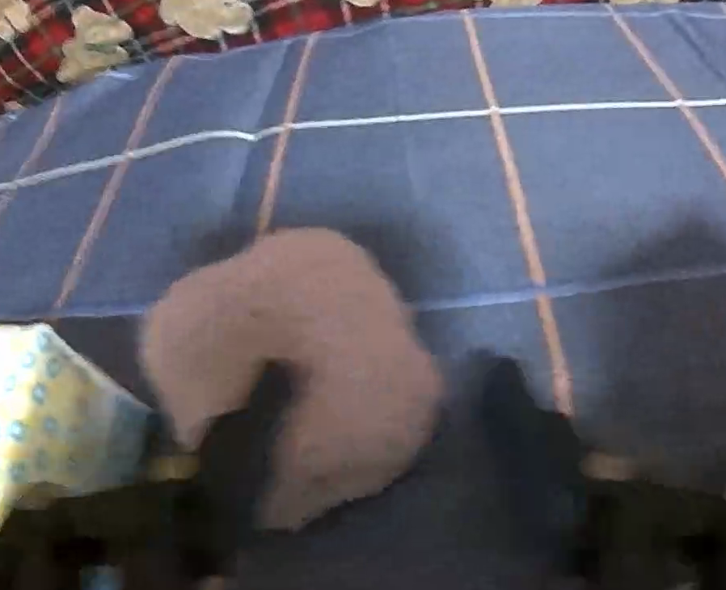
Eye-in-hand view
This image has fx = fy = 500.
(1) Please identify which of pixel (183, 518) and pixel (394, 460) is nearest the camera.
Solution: Pixel (183, 518)
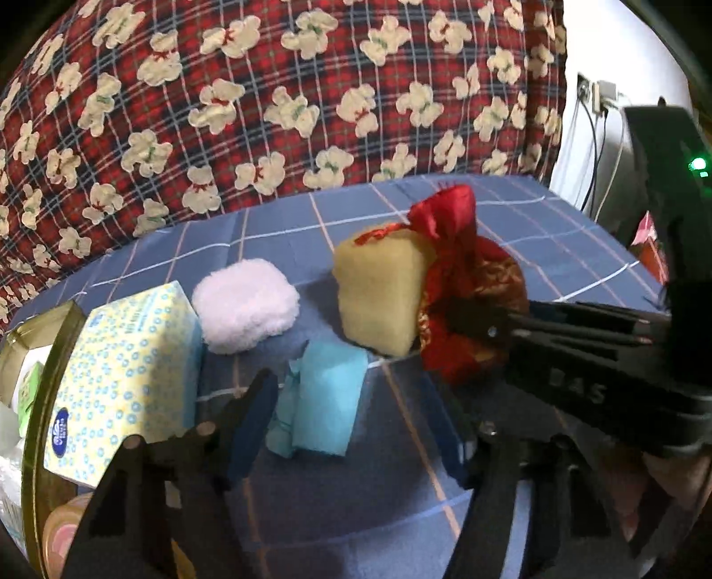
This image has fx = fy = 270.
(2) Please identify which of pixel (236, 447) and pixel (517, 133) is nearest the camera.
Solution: Pixel (236, 447)
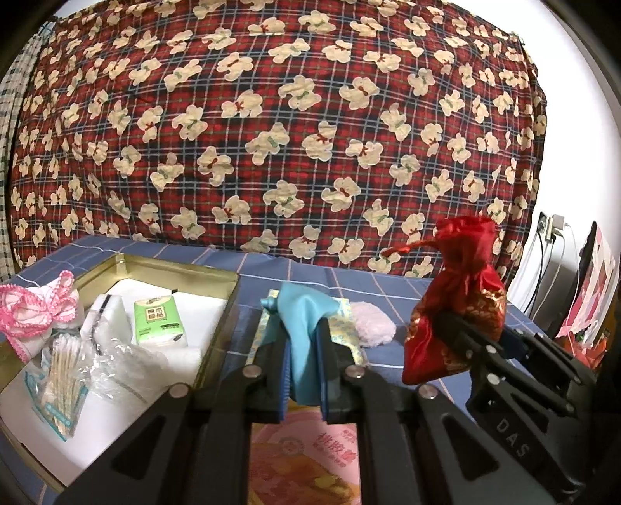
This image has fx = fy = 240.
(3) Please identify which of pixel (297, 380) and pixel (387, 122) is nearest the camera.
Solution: Pixel (297, 380)
